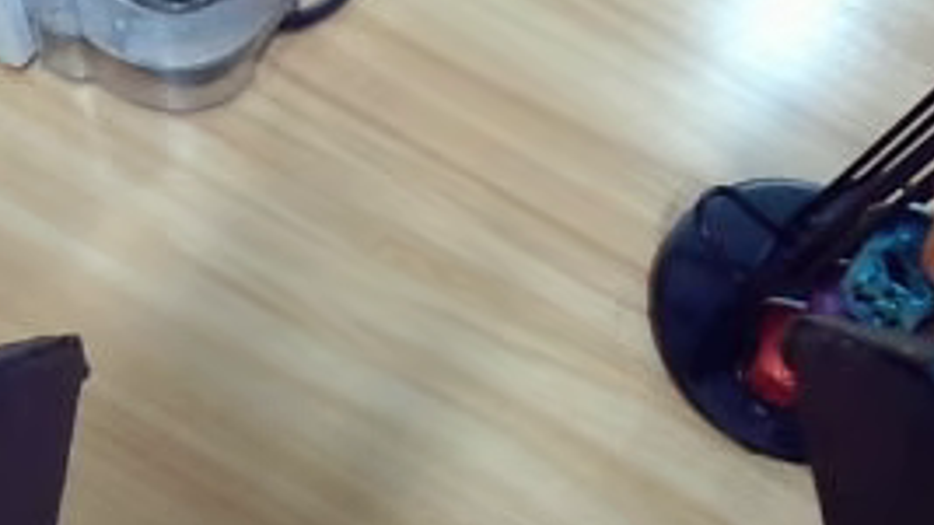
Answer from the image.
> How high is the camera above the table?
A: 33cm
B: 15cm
A: 33cm
